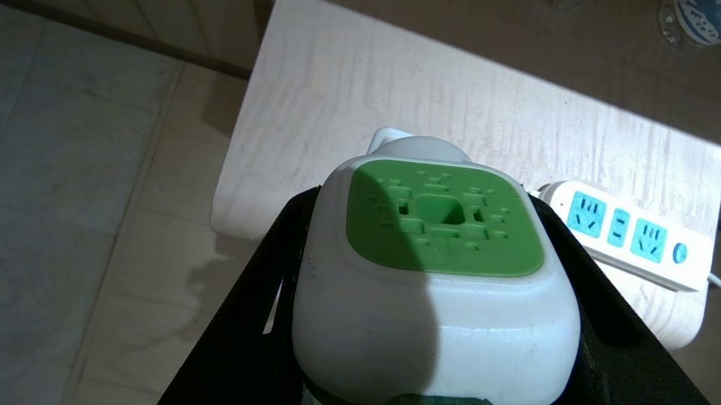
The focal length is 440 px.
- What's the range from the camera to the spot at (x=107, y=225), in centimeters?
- I'd say 107 centimeters.
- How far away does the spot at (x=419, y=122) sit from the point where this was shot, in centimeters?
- 38 centimeters, roughly.
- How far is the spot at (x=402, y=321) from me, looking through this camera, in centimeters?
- The camera is 7 centimeters from the spot at (x=402, y=321).
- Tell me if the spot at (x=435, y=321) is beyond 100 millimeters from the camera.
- Nope
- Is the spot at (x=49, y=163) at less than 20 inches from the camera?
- Nope
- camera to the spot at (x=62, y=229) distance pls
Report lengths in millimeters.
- I'd estimate 1060 millimeters.
